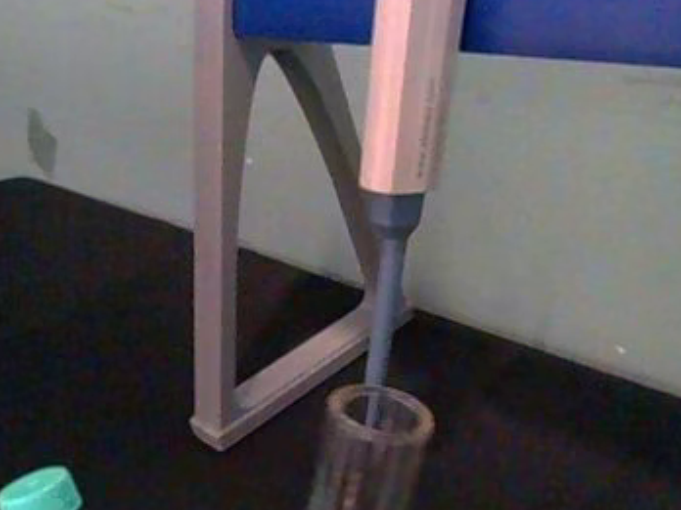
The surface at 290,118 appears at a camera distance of 540 mm.
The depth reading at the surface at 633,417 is 397 mm.
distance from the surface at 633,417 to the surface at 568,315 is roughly 71 mm
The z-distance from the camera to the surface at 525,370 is 442 mm.
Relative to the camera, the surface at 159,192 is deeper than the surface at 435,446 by 305 mm.
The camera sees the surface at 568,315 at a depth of 445 mm.
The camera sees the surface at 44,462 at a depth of 410 mm.
